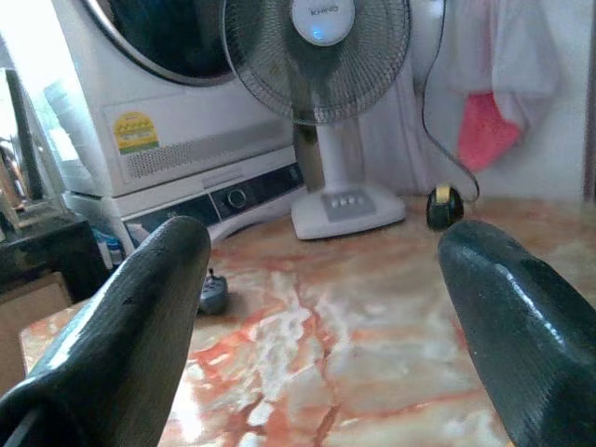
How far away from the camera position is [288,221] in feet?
3.103

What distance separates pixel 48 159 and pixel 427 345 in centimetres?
113.8

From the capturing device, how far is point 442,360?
1.286 feet

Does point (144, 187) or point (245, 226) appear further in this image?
point (245, 226)

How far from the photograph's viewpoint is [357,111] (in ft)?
2.496

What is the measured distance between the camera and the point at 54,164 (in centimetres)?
110.6

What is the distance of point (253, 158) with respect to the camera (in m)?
1.090

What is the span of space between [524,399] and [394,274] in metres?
0.534

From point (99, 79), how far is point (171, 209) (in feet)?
1.052

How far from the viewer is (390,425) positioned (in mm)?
331

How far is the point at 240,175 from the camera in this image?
1059 millimetres

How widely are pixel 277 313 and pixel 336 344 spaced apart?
11.7 centimetres

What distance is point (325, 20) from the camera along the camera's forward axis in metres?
0.668

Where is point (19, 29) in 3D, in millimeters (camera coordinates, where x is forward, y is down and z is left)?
(873, -444, 655)

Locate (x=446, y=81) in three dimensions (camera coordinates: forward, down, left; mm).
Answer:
(864, -320, -329)

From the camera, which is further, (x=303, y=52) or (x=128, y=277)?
(x=303, y=52)

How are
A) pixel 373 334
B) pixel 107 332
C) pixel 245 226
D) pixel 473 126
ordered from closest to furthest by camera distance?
1. pixel 107 332
2. pixel 373 334
3. pixel 473 126
4. pixel 245 226

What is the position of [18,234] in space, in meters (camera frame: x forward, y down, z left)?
(0.886, 0.030, 0.670)

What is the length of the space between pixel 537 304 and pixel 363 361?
0.377 m

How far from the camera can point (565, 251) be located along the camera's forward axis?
0.550 meters

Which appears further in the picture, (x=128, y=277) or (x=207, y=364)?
(x=207, y=364)

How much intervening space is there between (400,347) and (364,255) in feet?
0.856

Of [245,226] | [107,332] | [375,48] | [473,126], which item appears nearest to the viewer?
[107,332]
